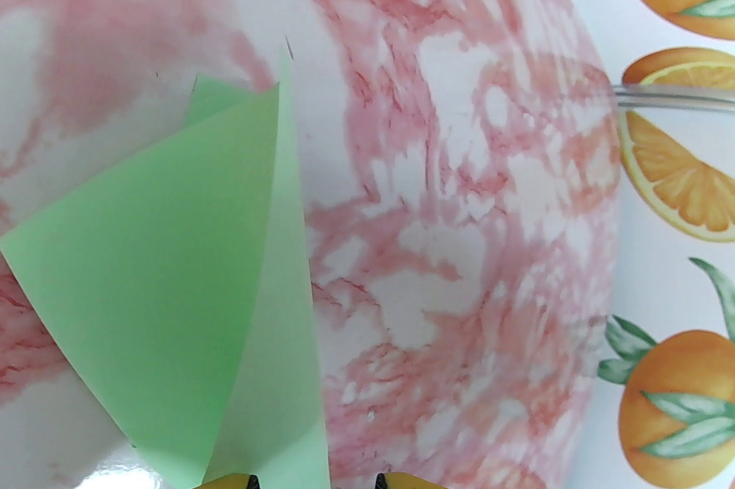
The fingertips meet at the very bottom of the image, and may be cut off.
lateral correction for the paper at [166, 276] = left
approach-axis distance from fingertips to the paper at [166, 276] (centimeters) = 2.9
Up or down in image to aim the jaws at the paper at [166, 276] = up
